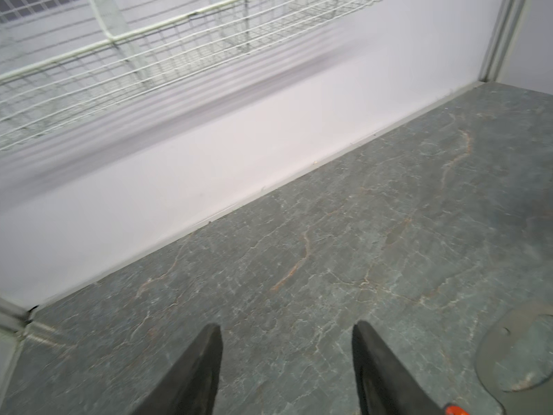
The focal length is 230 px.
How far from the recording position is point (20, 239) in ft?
1.276

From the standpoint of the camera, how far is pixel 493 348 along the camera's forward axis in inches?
9.51

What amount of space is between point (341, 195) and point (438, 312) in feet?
0.738

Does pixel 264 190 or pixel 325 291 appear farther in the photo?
pixel 264 190

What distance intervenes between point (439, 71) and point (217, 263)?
0.654m

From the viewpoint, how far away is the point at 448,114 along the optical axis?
0.521 metres

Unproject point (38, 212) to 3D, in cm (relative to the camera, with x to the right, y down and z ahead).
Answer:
(-37.9, 0.7, 38.0)

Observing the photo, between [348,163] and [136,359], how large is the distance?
47.9cm

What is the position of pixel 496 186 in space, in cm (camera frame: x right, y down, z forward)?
(35.6, -3.2, 36.9)

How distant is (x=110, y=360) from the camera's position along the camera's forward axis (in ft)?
1.116

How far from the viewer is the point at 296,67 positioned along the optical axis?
0.423m

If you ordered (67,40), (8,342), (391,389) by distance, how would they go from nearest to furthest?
(391,389)
(67,40)
(8,342)

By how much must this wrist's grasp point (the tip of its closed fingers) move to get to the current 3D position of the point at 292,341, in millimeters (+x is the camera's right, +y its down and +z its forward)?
(20, 108, 201)

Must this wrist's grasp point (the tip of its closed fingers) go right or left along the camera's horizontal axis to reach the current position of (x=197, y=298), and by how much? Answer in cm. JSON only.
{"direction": "left", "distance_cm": 12.5}

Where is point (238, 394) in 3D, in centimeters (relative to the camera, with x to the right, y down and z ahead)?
(-4.4, 20.2, 27.3)

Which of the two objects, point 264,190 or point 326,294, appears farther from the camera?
point 264,190

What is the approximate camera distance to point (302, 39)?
1.327 feet

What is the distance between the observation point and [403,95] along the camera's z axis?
54.6 centimetres

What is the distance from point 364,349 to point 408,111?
62.5 cm

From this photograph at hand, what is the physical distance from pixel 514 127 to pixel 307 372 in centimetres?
56.7

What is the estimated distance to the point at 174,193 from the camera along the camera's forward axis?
17.78 inches

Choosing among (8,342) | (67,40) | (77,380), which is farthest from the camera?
(8,342)

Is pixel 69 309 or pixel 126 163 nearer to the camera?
pixel 126 163

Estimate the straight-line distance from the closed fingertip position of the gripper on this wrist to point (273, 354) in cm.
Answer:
23.0

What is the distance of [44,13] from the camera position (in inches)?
10.39

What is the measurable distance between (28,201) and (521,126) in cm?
87.7

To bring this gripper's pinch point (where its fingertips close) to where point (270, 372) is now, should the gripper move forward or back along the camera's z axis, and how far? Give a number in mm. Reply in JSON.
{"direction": "forward", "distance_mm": 184}
